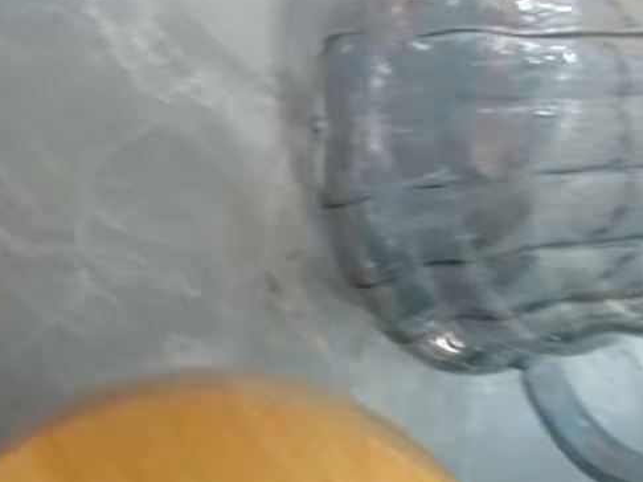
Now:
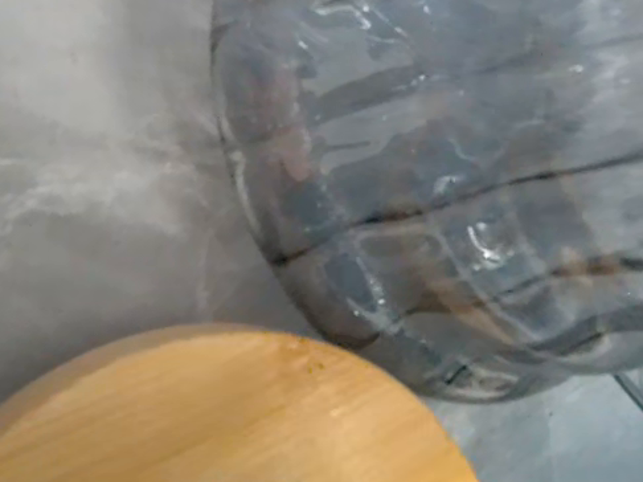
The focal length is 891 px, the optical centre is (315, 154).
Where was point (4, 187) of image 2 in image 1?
[173, 69]
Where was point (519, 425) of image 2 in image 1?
[452, 396]
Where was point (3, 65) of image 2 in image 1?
out of view
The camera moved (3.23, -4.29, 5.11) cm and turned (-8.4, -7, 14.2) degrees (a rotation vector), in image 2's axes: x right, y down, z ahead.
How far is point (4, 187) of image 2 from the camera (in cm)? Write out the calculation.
Match in image 1: (173, 69)
Lens distortion: small
Corrected for the turn = (173, 69) rotated by (8.4, 7, -14.2) degrees = (247, -38)
Shift in x = 247 - 4 = 243 px
Pixels from centre = 247 - 315 = -68 px
Depth = (focal length * move right - pixels from centre * move ahead) / shift = (891 * 3.23 - (-68) * 5.11) / 243 = (2877.93 - (-347.48)) / 243 = 3225.41 / 243 = 13.3 cm
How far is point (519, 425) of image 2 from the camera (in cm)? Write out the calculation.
Match in image 1: (452, 396)
Lens distortion: small, but non-square pixels can throw off triangulation
Estimated depth: about 18.9 cm
